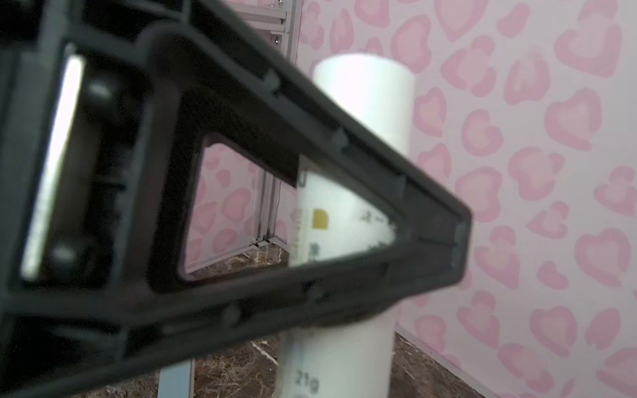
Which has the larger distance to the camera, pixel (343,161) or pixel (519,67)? Pixel (519,67) lies farther out.
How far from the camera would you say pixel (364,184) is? It's 7.4 cm away.
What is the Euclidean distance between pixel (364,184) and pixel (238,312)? Just about 3.1 cm.
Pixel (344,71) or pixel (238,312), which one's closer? pixel (238,312)
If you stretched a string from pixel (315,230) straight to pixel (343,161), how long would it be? I'd say 1.7 cm.
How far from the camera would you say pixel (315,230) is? The depth is 8.2 cm.
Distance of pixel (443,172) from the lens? Approximately 58.6 cm.
